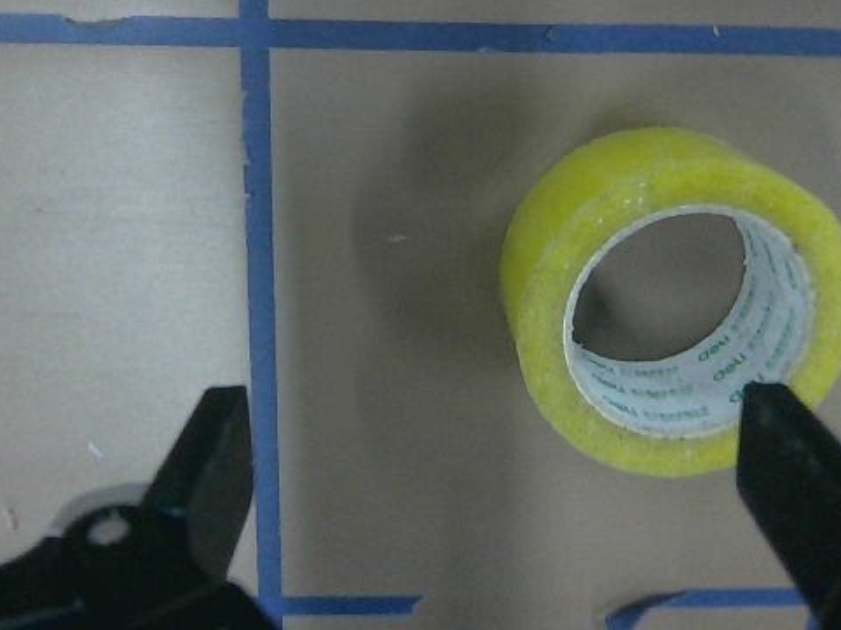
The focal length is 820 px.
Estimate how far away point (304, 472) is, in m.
0.324
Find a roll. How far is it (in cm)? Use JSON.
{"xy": [655, 419], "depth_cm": 28.0}
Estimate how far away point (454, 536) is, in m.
0.336
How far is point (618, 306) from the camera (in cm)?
31.1
